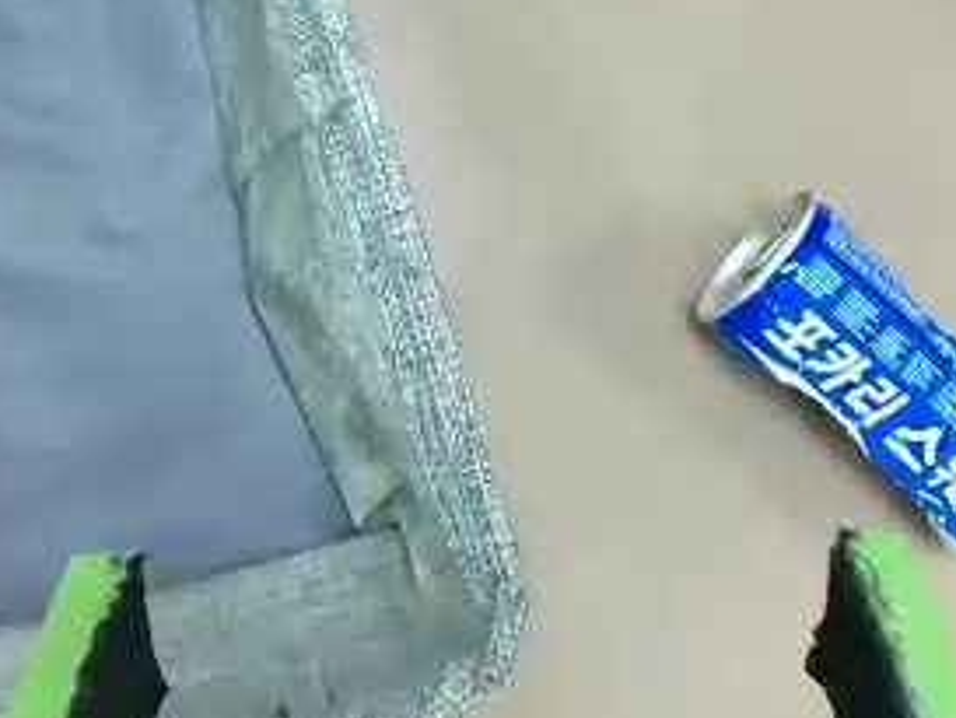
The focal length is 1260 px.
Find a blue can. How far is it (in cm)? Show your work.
Location: (887, 380)
Edge pixels: (847, 432), (945, 327)
Span in pixels = √((945 - 847)² + (432 - 327)²) = 144 px
Real span ≈ 4.3 cm
Distance from the camera = focal length × real span / span in pixels = 1260 × 4.3 / 144 = 37.6 cm
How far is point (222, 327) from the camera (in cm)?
35.6
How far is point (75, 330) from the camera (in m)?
0.346
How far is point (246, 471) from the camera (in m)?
0.349
